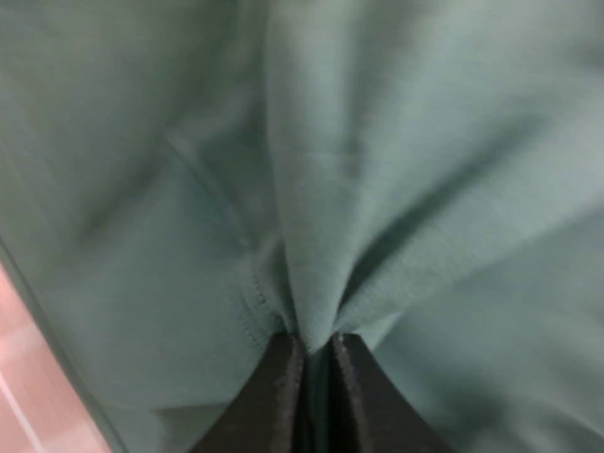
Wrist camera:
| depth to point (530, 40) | 13.7 cm |
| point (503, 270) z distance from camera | 15.5 cm |
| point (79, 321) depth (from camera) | 17.3 cm |
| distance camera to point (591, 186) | 14.6 cm |
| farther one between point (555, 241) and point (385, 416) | point (555, 241) |
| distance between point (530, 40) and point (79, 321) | 14.7 cm |
